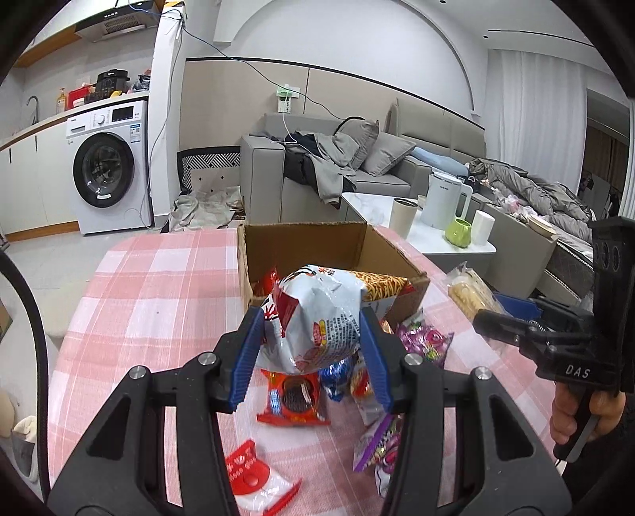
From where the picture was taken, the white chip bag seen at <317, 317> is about 4 in away.
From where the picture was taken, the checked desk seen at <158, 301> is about 15 in away.
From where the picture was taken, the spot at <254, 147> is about 60 in away.
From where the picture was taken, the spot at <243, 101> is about 74 in away.
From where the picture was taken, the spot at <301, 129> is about 82 in away.
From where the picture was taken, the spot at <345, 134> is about 80 in away.
